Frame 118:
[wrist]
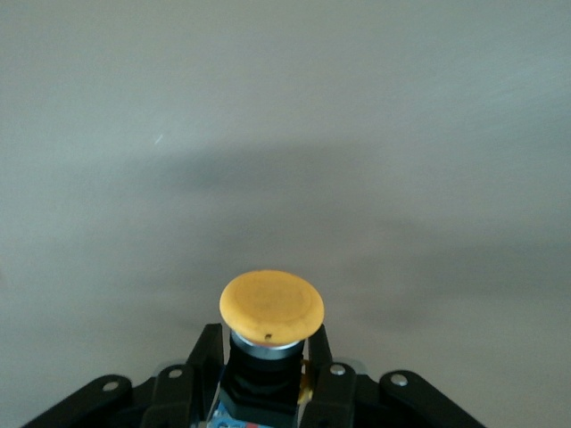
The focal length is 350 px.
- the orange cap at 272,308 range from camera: 13 cm
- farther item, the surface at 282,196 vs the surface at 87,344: the surface at 87,344
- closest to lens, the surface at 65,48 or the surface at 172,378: the surface at 172,378
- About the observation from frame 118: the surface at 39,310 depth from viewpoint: 31 cm
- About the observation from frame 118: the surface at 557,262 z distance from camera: 21 cm
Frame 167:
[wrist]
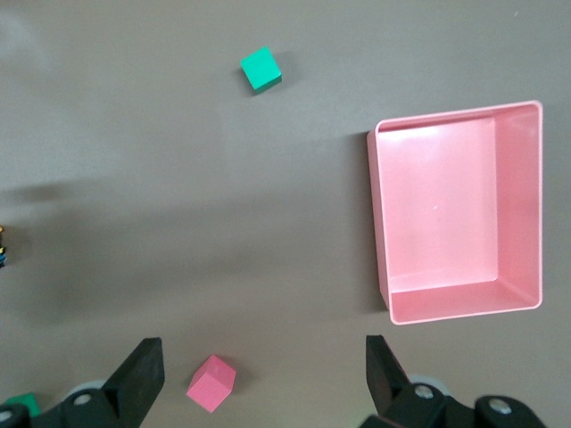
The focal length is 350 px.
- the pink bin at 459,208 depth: 62 cm
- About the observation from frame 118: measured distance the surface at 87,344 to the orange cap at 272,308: 27 cm
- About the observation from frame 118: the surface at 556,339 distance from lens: 22 cm
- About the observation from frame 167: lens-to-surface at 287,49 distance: 57 cm
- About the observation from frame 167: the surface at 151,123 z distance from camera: 60 cm
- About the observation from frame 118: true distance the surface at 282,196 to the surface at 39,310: 26 cm
